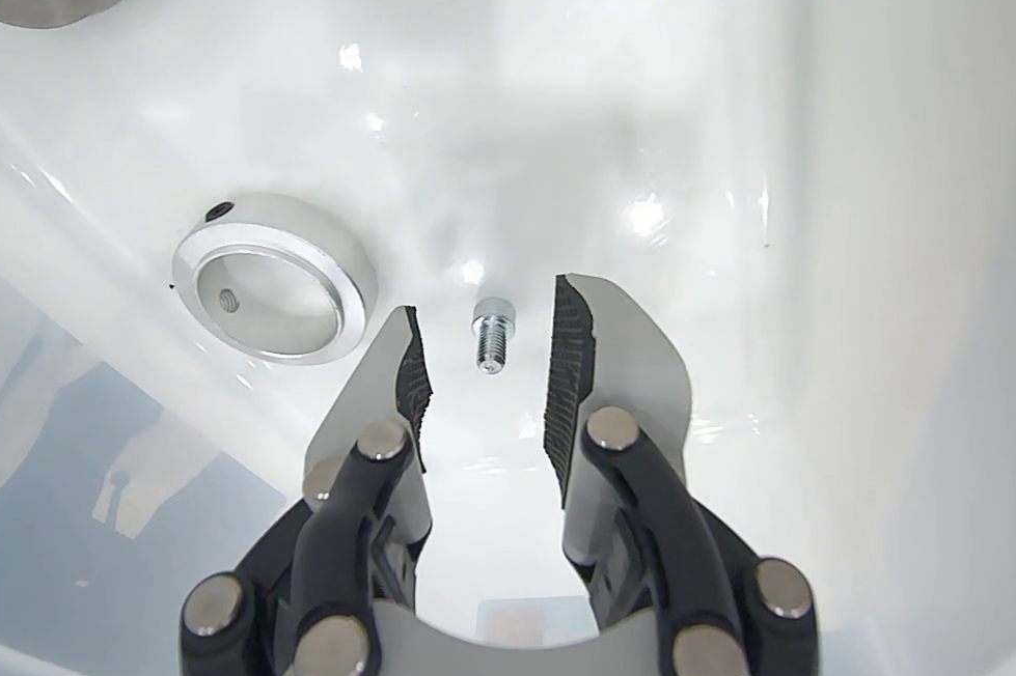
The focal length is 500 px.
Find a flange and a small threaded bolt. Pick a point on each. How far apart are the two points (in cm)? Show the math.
Flange: pixel (286, 256), depth ≈ 12.3 cm
Small threaded bolt: pixel (494, 316), depth ≈ 14.4 cm
Difference in the image plane ≈ 5.2 cm
Depth difference = 14.4 − 12.3 = 2.1 cm
Total distance = √(difference in the image plane² + depth difference²) = √(5.2² + 2.1²) = 5.6 cm
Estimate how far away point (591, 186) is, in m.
0.118
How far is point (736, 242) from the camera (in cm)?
12.7
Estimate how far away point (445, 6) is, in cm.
9.2
